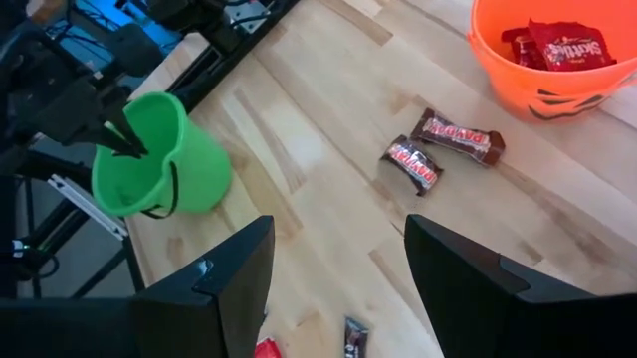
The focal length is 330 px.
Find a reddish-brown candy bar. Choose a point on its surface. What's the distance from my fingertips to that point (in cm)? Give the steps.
Where the fingertips would meet: at (349, 233), depth ~ 10.9 cm
Reddish-brown candy bar: at (479, 143), depth ~ 33.6 cm
Forward = object depth - fingertip depth = 33.6 - 10.9 = 22.7 cm
Right of the fingertips ~ 15.8 cm
Down from the fingertips ~ -5.4 cm
Distance = sqrt(forward**2 + right**2 + down**2) = sqrt(22.7**2 + 15.8**2 + (-5.4)**2) = 28.2 cm
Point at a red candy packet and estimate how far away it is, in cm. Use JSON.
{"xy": [571, 44], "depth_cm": 30.8}
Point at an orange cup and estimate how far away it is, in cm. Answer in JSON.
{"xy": [547, 95], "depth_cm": 26.7}
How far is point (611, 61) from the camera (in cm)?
31.5
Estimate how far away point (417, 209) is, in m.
0.366
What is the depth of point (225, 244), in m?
0.081
